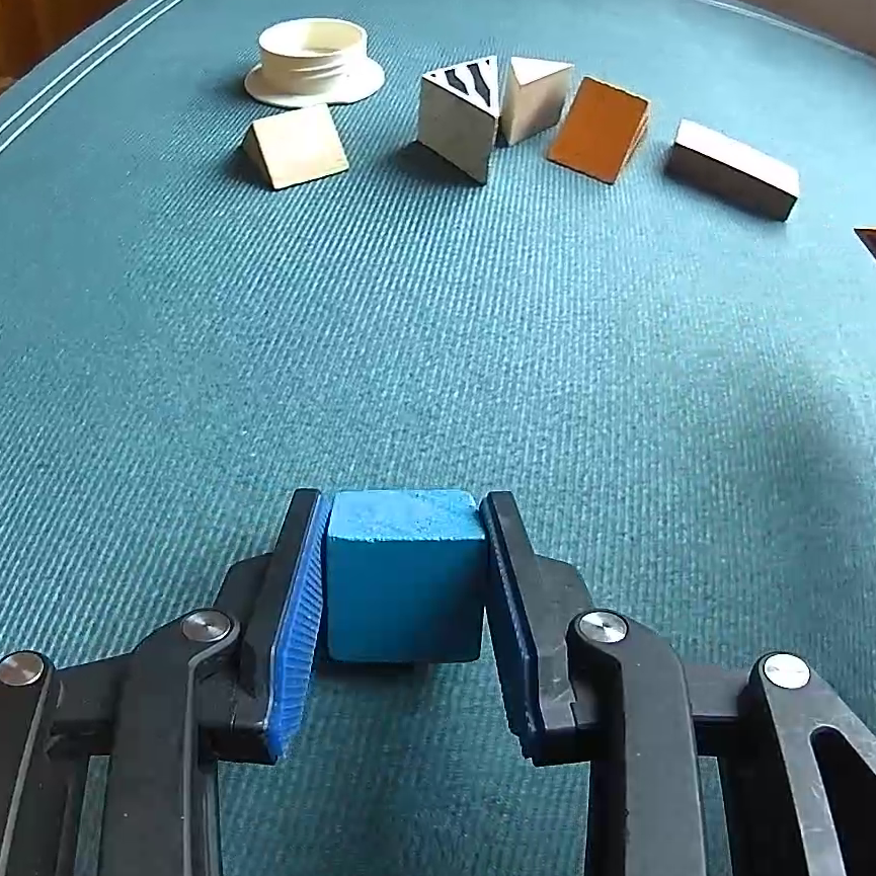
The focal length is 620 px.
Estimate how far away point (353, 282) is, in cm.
18.5
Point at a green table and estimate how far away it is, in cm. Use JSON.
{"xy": [93, 368], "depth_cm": 15.9}
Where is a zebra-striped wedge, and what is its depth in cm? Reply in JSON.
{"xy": [458, 114], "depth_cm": 21.4}
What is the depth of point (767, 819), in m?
0.045
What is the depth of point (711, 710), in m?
0.063
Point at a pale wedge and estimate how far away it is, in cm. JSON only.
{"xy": [532, 95], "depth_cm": 23.0}
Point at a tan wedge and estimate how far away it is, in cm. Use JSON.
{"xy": [296, 148], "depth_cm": 21.6}
